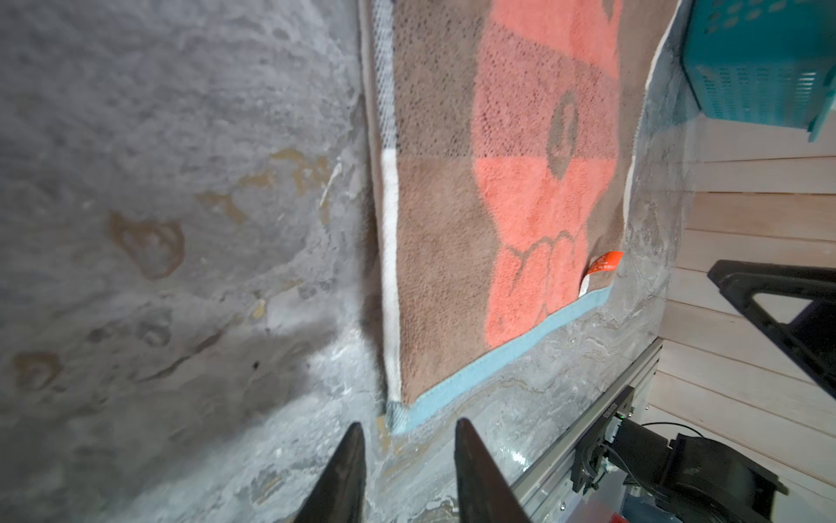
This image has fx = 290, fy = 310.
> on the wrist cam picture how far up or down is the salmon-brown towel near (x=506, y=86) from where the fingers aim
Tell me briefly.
Offset is 9.7 centimetres up.
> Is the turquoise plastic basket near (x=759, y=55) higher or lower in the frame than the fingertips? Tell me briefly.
In the frame, the turquoise plastic basket near (x=759, y=55) appears higher than the fingertips.
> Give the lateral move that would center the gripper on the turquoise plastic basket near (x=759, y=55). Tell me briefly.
Maybe 30.2 centimetres to the right.
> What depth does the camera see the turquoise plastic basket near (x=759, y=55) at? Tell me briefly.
Depth: 25.0 centimetres.
